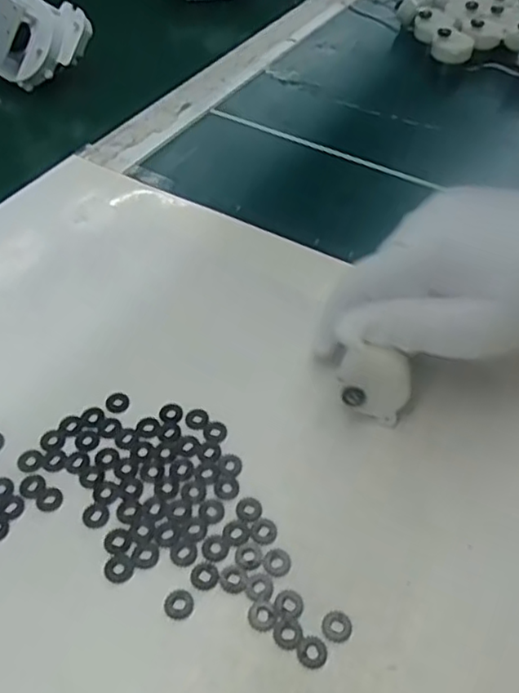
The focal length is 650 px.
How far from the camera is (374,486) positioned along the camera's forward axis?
0.920 ft

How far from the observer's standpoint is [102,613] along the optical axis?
247mm

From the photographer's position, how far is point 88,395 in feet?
1.012

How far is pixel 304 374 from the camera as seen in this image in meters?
0.317

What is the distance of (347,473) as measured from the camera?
28.5cm

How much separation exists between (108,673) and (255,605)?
56 mm

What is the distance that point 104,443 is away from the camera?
0.959ft

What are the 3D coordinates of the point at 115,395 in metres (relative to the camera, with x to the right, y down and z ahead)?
(-0.068, 0.023, 0.308)

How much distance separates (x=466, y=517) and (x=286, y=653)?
91 mm

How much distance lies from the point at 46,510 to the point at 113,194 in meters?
0.211

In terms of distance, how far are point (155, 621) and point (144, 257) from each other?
0.656 ft

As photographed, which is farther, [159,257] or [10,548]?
[159,257]

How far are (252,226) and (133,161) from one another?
0.106m

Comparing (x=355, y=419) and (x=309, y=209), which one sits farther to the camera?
(x=309, y=209)

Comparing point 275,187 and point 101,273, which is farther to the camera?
point 275,187

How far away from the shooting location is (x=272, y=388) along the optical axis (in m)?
0.313

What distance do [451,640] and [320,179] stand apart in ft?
0.943

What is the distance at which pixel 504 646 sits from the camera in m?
0.235

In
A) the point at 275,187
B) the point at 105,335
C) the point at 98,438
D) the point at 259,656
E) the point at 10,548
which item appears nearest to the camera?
the point at 259,656

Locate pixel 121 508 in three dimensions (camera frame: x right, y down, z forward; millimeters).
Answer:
(-57, 67, 273)

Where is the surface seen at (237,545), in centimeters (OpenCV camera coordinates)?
(-0.9, 7.9, 26.3)

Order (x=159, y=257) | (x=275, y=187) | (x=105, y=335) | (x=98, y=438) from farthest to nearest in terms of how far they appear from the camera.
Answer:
(x=275, y=187)
(x=159, y=257)
(x=105, y=335)
(x=98, y=438)

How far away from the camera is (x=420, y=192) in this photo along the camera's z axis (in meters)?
0.414
